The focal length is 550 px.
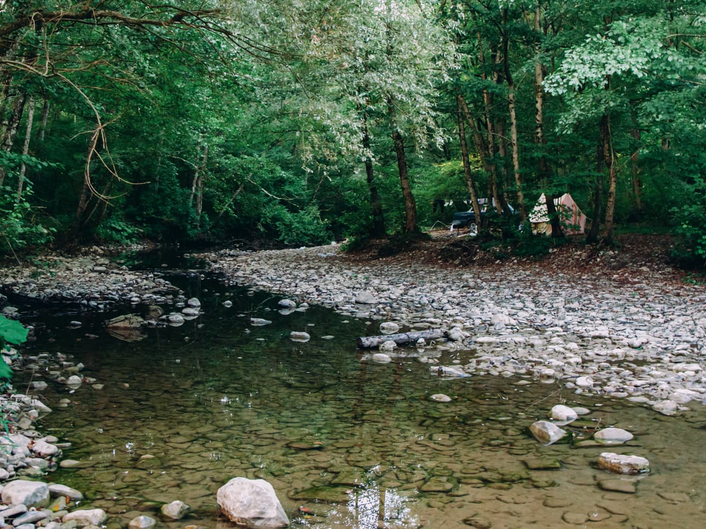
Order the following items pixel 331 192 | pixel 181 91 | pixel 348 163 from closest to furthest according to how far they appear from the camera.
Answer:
pixel 181 91 < pixel 348 163 < pixel 331 192

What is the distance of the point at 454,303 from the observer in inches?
430

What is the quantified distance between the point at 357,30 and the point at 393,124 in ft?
24.0

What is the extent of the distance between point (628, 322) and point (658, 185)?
10726 mm

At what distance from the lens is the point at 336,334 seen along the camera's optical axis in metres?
8.69

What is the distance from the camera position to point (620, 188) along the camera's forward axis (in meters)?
19.5

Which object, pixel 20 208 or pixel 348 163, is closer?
pixel 20 208

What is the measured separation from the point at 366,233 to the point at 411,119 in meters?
7.54

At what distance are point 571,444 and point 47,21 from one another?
6.81 meters

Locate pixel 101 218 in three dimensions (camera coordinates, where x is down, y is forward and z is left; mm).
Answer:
(-1884, 21623, 10215)

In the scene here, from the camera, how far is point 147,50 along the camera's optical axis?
31.0 ft

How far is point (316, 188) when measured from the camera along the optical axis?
116 ft

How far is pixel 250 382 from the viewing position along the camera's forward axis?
6126mm

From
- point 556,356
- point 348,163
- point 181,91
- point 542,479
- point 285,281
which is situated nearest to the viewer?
point 542,479

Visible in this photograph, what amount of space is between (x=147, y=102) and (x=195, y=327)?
5.47 meters

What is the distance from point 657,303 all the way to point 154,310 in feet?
30.0

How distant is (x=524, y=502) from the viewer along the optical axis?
3465mm

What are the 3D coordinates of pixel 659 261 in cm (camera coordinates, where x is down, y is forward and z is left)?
(-8, 1311, -709)

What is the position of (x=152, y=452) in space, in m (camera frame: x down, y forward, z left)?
(1.46, 4.15, 1.56)

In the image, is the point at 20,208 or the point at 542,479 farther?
the point at 20,208

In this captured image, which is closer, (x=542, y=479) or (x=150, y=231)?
(x=542, y=479)

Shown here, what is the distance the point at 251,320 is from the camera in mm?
9823

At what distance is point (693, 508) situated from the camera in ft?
11.0
